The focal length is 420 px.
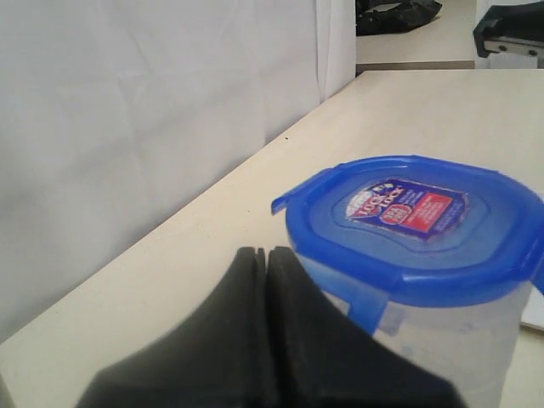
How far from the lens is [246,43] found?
0.625m

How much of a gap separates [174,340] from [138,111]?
1.452 feet

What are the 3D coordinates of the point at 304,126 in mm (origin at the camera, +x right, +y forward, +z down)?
(63, 766, -108)

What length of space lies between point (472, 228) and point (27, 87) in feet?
1.240

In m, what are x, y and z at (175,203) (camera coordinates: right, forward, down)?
(-0.125, 0.551, 0.024)

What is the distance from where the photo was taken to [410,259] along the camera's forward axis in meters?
0.126

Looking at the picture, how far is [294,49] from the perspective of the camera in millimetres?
744

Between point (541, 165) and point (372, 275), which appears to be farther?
point (541, 165)

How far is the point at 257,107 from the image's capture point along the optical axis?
2.217ft

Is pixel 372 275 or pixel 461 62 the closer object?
pixel 372 275

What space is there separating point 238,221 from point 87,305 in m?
0.182

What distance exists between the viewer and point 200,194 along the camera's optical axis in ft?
1.939

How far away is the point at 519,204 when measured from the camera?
0.144 m

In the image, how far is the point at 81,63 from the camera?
0.409 m

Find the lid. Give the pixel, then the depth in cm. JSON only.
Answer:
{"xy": [408, 221], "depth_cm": 14.3}

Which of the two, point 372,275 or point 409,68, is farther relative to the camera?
point 409,68

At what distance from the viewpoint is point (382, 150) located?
24.34 inches

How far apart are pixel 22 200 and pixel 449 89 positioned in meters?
0.745
